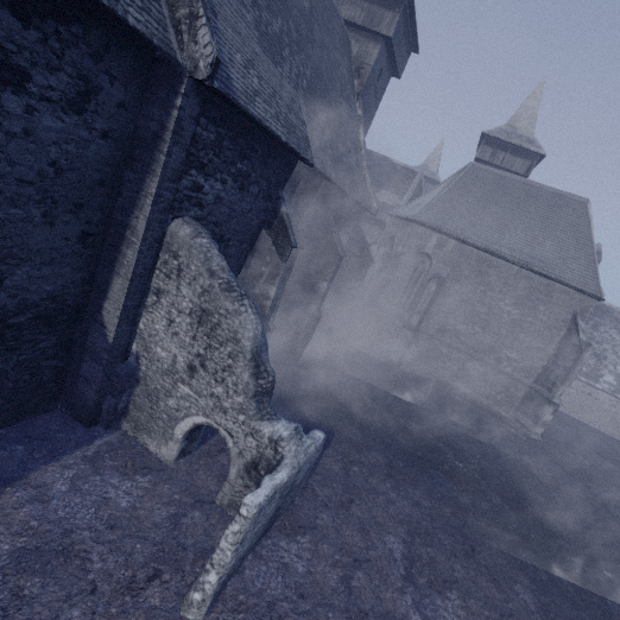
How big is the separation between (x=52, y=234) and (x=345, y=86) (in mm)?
13846

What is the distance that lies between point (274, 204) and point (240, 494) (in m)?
7.20

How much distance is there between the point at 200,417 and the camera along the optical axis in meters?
7.43

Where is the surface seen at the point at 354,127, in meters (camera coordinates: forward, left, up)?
(17.39, -2.04, 8.03)

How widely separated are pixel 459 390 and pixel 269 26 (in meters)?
17.9

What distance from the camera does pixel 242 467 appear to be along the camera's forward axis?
7053mm

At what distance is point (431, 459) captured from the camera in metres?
12.5

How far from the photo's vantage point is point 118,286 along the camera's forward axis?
7.31 metres

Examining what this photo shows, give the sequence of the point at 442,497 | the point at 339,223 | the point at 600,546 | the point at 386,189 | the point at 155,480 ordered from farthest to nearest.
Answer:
the point at 386,189 → the point at 339,223 → the point at 600,546 → the point at 442,497 → the point at 155,480

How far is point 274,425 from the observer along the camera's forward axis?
708cm

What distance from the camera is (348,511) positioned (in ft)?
27.9

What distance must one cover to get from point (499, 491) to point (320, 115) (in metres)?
13.8

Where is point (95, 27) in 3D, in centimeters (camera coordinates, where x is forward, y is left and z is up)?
(560, 288, 379)

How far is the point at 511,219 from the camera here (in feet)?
66.9

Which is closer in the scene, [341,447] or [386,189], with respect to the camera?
[341,447]

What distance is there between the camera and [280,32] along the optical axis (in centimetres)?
1007

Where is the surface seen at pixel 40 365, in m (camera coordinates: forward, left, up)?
(7.31, 4.97, -1.06)

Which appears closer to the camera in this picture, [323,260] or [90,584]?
[90,584]

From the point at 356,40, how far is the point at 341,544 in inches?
785

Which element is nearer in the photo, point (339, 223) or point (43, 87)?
point (43, 87)

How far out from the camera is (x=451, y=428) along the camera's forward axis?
1579 centimetres

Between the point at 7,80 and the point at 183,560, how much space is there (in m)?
7.05

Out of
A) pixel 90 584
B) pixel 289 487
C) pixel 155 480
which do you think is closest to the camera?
pixel 90 584
